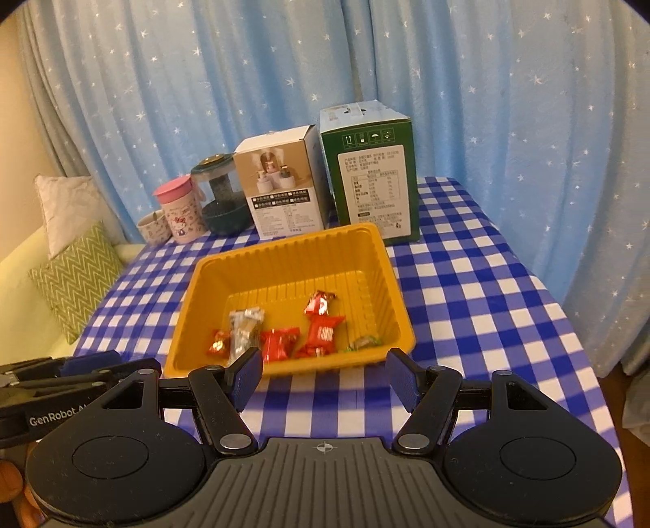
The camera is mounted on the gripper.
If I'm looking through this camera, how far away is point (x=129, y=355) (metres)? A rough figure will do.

About 0.41 metres from the camera.

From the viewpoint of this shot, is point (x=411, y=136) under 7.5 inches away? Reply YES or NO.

NO

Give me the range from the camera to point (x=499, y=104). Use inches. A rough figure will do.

Depth: 21 inches.

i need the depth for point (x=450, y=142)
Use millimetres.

Roughly 643 millimetres.

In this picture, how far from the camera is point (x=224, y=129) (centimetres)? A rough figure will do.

Close to 77 centimetres.

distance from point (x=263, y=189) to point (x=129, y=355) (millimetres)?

Somewhere around 372 millimetres.

